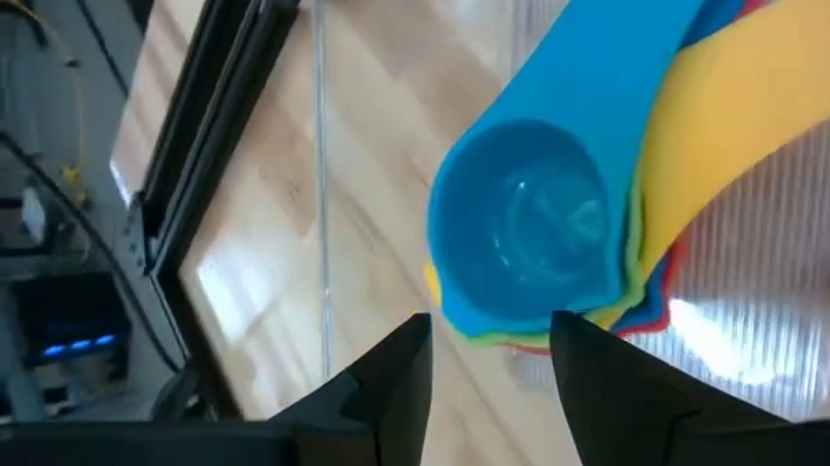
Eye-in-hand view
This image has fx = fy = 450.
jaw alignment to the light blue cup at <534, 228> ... 0.022 meters to the right, 0.007 meters up
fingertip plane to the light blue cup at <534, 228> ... 0.064 meters
